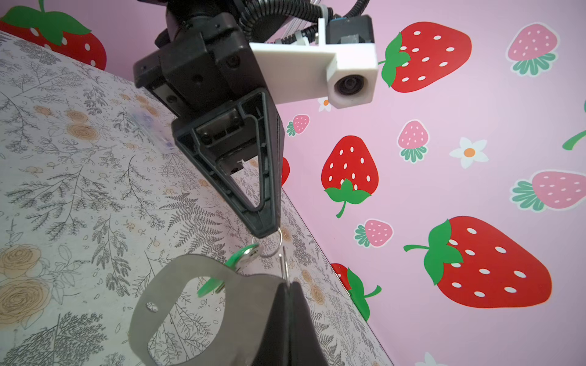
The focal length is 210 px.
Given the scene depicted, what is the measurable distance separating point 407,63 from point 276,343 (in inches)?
25.99

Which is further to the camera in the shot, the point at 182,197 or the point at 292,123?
the point at 292,123

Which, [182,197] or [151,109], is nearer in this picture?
[182,197]

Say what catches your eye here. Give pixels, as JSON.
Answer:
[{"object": "green key", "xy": [237, 257]}, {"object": "thin metal ring", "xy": [275, 245]}]

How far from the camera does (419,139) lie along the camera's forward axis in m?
0.51

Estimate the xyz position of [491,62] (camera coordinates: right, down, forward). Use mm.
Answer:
(437, -233, 441)

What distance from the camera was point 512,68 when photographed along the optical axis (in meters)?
0.42

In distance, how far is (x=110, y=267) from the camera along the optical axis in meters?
0.25

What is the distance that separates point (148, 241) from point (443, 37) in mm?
737

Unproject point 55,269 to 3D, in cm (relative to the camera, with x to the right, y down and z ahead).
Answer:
(-24.9, 9.1, 21.8)

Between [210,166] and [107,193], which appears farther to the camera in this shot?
[107,193]

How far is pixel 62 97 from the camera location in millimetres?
370

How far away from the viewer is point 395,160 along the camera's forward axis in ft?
1.75

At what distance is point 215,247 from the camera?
365 millimetres

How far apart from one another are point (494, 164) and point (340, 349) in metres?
0.47

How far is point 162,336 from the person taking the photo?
0.24 m

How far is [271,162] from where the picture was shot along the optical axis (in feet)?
0.40

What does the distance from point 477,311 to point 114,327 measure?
607mm
